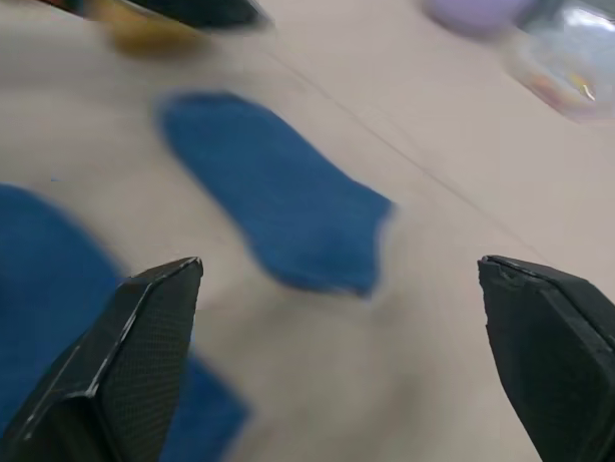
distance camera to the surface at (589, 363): 2.4 inches
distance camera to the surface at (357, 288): 6.8 inches
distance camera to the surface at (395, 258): 7.5 inches
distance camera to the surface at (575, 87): 13.6 inches
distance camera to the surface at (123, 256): 6.4 inches
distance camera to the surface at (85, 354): 2.4 inches
